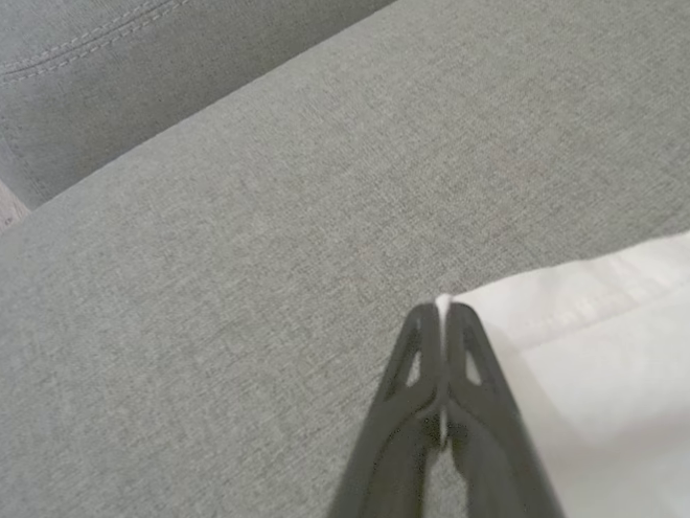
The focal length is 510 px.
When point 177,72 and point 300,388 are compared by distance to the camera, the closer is point 300,388.
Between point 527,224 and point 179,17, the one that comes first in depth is point 527,224.
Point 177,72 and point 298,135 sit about 175 millimeters from each other.
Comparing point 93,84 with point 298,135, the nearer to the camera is point 298,135.
